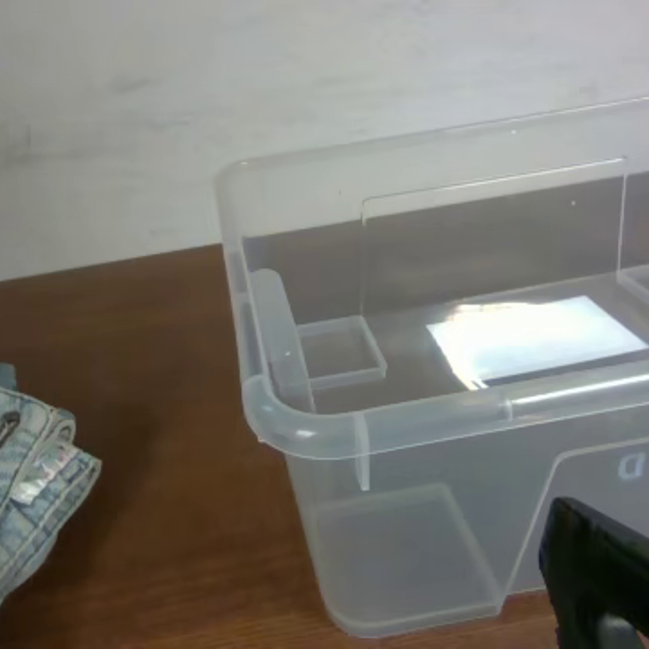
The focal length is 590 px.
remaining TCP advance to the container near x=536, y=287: 0.354m
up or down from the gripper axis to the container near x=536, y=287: down
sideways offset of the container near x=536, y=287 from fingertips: right: 0.215m
